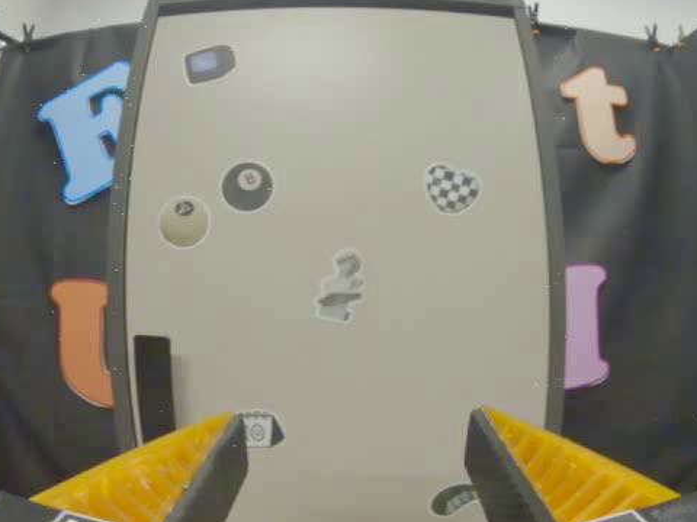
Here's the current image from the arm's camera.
From the lens, the spot at x=163, y=68 is about 382 millimetres away.
As for the spot at x=132, y=122 and the spot at x=617, y=295, the farther away is the spot at x=617, y=295.
From the viewpoint of this photo, the spot at x=356, y=160 is 381 millimetres away.
The actual distance between the spot at x=132, y=122 and the shoe cabinet door at x=340, y=386 is close to 323 millimetres.
The depth at the shoe cabinet door at x=340, y=386 is 369 millimetres.
The black billiard-ball sticker at x=247, y=187 lies at a distance from the spot at x=681, y=341 of about 1076 millimetres.
Measured from the camera, the black billiard-ball sticker at x=247, y=187 is 378 millimetres away.
